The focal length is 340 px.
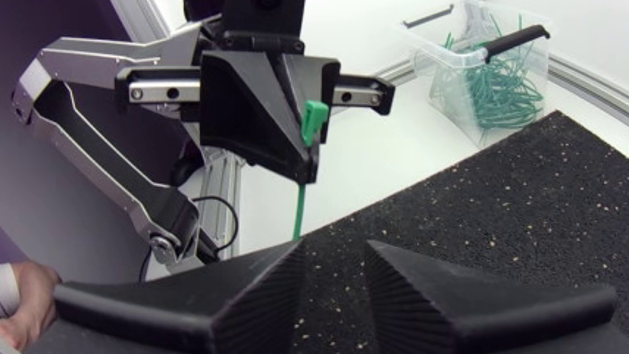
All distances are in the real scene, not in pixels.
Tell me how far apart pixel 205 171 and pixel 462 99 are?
640 millimetres

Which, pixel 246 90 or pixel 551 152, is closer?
pixel 246 90

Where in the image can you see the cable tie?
(299,218)

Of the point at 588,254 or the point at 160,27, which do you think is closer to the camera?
the point at 588,254

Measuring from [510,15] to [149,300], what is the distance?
23.29 inches

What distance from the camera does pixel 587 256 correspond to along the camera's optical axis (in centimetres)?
26.5

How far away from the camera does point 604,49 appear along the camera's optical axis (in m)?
0.377

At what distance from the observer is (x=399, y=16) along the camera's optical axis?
0.706m

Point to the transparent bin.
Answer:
(484, 60)

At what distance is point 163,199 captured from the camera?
16.37 inches

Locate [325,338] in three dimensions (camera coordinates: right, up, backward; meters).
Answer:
(0.010, -0.185, -0.351)

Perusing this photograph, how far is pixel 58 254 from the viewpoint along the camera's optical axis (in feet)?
3.595

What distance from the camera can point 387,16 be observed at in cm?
70.3

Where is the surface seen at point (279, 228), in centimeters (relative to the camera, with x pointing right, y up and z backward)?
(-5.8, -8.5, -54.8)

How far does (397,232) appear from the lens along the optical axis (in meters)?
0.423

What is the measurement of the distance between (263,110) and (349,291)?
1.042ft

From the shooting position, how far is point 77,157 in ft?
1.127

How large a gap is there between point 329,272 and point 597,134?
45.6 cm

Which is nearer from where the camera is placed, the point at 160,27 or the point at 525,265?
the point at 525,265
